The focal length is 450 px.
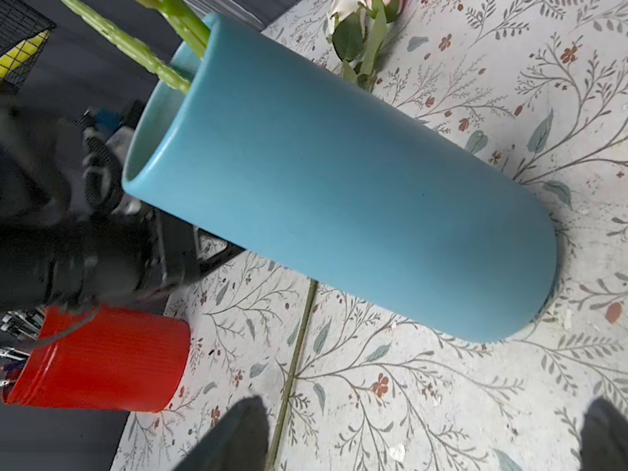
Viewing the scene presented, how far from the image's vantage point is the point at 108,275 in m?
0.360

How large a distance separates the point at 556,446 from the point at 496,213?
11.9cm

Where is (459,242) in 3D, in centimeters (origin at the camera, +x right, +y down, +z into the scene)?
(6.8, 0.3, 20.5)

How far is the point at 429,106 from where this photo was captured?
0.392 meters

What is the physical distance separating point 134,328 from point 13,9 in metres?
0.454

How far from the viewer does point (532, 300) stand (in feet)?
0.782

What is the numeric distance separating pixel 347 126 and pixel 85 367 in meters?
0.504

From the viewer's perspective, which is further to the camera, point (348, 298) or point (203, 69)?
point (348, 298)

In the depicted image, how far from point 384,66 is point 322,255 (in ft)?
1.122

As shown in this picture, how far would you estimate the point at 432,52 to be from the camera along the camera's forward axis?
1.347 ft

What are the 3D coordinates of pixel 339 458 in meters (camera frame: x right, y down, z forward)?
(0.023, 0.152, 0.365)

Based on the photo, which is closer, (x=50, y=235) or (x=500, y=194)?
(x=500, y=194)

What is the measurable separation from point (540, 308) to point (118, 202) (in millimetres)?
306

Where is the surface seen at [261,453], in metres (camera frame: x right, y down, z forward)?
(-0.009, 0.041, 0.105)

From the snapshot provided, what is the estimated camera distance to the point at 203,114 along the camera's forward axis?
153 millimetres

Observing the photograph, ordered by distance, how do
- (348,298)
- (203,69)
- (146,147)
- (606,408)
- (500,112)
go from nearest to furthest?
1. (606,408)
2. (203,69)
3. (146,147)
4. (500,112)
5. (348,298)

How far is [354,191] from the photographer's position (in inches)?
7.00

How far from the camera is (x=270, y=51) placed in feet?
0.554

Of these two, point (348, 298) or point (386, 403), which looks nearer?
point (386, 403)

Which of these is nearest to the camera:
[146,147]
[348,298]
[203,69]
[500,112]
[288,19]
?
[203,69]

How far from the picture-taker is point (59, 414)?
74.6 centimetres

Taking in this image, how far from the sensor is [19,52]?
59.0cm

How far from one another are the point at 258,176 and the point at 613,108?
0.224 meters
